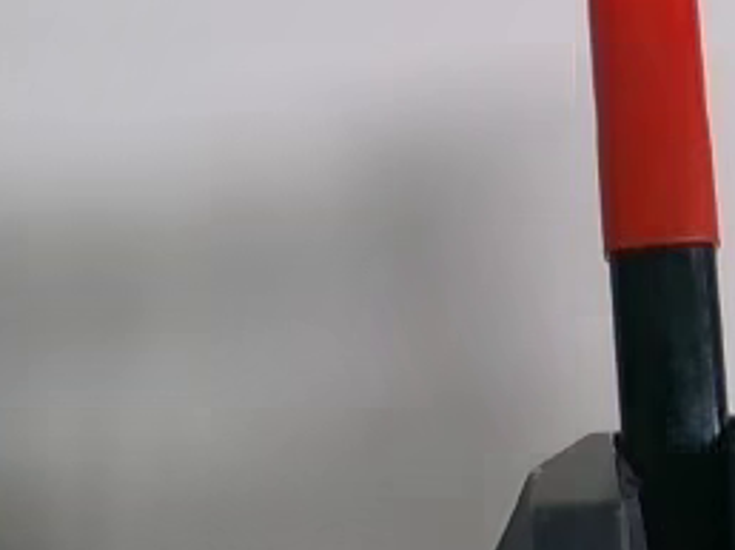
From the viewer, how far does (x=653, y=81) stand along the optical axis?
99mm

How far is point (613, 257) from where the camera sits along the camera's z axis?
99 mm

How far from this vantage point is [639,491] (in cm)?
8.8

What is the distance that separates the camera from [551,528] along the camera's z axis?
7.7 cm

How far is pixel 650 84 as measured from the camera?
9.9 centimetres

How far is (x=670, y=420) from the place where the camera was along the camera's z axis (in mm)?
92

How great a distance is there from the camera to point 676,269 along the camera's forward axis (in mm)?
95

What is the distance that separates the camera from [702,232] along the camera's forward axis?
0.317 feet
